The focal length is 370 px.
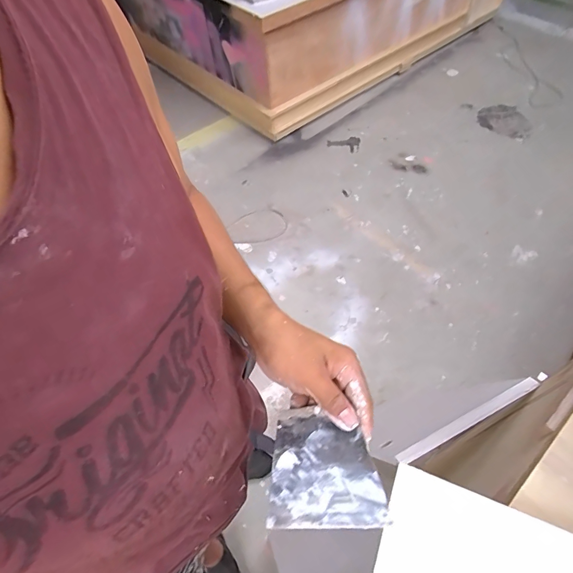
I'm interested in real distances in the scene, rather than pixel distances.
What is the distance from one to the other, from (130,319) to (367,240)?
5.725 feet

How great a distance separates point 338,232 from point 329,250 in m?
0.100

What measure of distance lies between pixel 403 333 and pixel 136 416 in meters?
1.444

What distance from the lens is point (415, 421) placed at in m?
1.305

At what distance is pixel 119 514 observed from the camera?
0.800 feet

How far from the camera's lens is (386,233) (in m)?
1.856

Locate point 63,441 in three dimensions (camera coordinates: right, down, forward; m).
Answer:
(-0.120, 0.084, 0.200)

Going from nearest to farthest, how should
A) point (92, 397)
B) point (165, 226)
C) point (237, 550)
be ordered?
point (92, 397), point (165, 226), point (237, 550)

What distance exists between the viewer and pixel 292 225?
1885 mm

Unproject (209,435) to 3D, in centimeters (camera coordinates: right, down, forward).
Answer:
(-6.4, 12.4, 30.9)

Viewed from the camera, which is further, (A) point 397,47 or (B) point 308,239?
(A) point 397,47

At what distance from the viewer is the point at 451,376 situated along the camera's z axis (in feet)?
4.577

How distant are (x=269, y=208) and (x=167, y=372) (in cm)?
177.1

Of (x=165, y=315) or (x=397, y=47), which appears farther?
(x=397, y=47)

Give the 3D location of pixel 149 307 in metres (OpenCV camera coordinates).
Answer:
(-0.089, 0.013, 0.243)

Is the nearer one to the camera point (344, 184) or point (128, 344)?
point (128, 344)

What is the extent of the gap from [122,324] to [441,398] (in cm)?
133.6

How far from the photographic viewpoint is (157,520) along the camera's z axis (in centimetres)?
28.2

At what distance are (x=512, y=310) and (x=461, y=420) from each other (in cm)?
114.3

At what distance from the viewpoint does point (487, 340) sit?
5.015 feet

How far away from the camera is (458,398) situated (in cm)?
130.7

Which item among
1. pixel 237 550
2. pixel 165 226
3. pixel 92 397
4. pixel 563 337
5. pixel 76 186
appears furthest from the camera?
pixel 563 337

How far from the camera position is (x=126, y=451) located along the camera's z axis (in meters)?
0.238
